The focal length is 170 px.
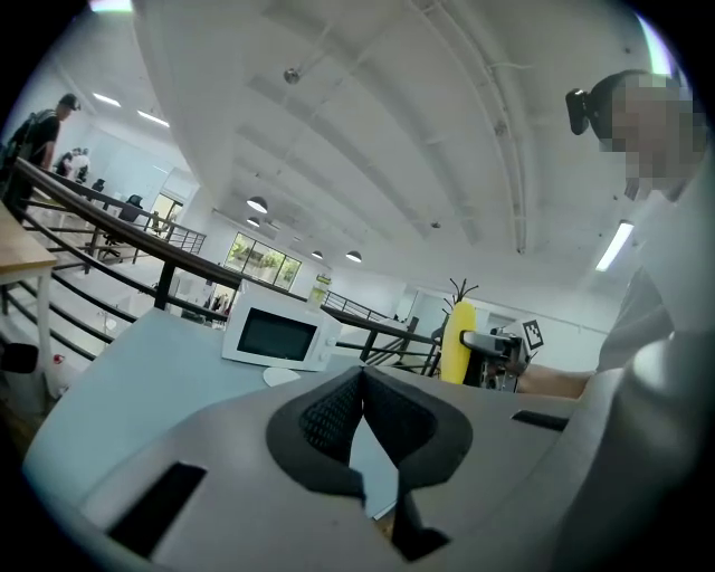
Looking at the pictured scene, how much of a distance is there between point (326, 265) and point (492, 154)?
5.743m

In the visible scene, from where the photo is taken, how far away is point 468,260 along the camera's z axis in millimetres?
4125

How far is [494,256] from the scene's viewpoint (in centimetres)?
370.5

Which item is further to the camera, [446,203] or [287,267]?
[287,267]

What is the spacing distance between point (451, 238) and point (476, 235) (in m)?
0.657

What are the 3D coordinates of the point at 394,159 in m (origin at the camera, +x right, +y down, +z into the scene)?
(0.690, -2.364, 2.712)

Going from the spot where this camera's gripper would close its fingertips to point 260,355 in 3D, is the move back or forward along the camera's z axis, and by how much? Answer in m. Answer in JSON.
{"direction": "forward", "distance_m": 0.429}

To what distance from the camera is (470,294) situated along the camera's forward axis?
4.026 meters

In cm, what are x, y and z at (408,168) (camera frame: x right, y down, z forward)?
(95.4, -222.3, 277.4)

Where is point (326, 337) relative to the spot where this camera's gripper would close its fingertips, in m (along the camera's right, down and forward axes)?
(-0.143, 0.176, 0.585)

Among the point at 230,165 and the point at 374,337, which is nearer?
the point at 374,337

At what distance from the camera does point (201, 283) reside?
15.029 ft

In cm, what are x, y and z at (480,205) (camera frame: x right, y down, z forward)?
(243.4, -158.0, 273.1)

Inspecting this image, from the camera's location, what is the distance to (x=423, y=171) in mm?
2686

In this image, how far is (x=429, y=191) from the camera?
3.077m

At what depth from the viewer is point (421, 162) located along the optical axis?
2.522m

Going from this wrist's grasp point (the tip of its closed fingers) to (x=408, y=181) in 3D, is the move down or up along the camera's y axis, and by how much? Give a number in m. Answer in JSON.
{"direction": "up", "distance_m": 2.183}

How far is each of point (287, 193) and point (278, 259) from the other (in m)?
2.669

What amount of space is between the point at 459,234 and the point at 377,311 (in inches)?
135.56

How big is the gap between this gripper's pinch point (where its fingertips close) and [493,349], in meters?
0.241

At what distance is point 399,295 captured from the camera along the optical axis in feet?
18.398

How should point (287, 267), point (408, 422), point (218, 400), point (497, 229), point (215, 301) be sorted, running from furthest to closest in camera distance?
1. point (287, 267)
2. point (215, 301)
3. point (497, 229)
4. point (218, 400)
5. point (408, 422)

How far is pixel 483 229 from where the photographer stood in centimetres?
326.4

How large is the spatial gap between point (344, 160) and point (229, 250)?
543.6 cm

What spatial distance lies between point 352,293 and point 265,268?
3.495m

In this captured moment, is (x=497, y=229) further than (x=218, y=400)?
Yes

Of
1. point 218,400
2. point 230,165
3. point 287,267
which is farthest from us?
point 287,267
